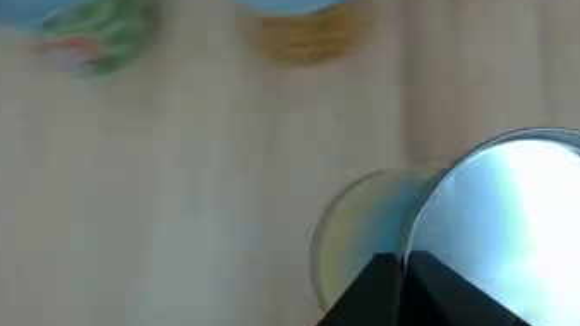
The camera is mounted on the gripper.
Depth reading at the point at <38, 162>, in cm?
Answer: Maybe 26.4 cm.
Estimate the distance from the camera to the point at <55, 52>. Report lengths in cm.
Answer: Approximately 23.7 cm.
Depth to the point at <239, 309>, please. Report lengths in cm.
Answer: Roughly 24.3 cm.
